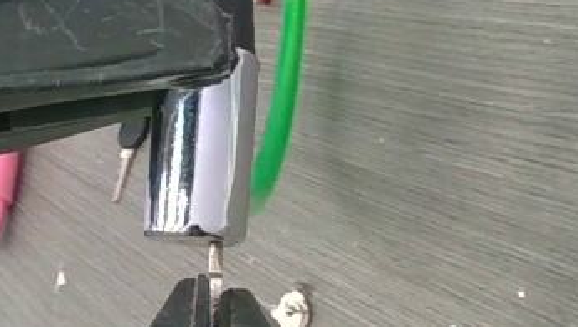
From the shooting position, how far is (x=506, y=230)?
0.898 feet

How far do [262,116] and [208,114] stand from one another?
9.50 inches

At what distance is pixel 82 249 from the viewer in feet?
1.483

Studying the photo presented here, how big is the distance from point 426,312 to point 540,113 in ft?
0.287

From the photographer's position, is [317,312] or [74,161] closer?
[317,312]

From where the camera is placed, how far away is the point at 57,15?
14.4 centimetres

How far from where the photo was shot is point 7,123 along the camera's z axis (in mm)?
169

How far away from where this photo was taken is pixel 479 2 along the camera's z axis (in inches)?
12.88

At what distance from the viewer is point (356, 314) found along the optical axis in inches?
11.81

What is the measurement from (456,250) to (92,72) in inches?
7.21

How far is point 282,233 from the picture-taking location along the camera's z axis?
346 mm

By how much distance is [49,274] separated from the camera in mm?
466

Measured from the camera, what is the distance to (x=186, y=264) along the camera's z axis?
382mm

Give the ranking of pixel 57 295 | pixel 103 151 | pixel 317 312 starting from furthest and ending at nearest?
1. pixel 103 151
2. pixel 57 295
3. pixel 317 312

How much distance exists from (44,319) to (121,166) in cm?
11.0

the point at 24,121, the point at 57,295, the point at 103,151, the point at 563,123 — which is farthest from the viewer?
the point at 103,151

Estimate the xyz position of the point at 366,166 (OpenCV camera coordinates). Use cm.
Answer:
(3.4, 0.2, 33.0)

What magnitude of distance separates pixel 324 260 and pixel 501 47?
0.381 ft

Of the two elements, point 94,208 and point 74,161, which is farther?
point 74,161

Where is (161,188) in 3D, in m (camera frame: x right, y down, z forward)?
(-0.026, 0.005, 0.146)

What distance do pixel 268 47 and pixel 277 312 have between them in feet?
0.513

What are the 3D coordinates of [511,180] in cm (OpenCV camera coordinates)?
(8.3, 0.7, 28.1)

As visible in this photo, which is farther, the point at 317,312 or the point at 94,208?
the point at 94,208
